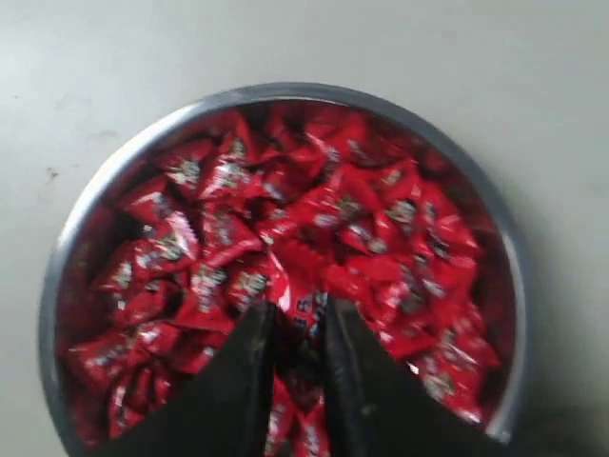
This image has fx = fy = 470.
**Question:** What distance separates point (577, 435) from the camera? (Unit: mm) Reply in plain English.
**Answer:** 237 millimeters, roughly.

**Question:** Compute the depth of point (211, 340) in camera coordinates. (Unit: mm) Reply in plain English.
**Answer:** The depth is 241 millimeters.

**Question:** What depth would a depth sensor at the camera report for point (388, 124)? (Unit: mm) Reply in plain English.
**Answer:** I'd say 218 millimeters.

